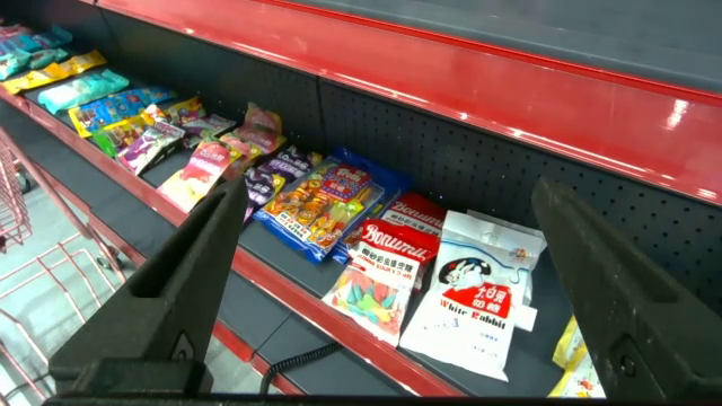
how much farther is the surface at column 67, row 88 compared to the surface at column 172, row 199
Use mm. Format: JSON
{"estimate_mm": 285}
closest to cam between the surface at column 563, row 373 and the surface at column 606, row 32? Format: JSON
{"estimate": "surface at column 606, row 32"}
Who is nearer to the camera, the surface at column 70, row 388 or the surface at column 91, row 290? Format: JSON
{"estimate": "surface at column 70, row 388"}
